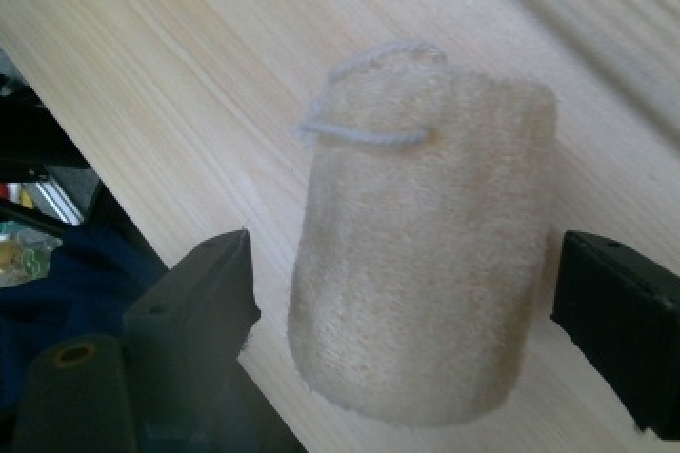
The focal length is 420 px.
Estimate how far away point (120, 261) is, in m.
0.305
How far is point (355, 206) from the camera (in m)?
0.090
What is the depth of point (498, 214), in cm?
8.8
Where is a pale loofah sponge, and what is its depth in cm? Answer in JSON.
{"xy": [421, 252], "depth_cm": 8.7}
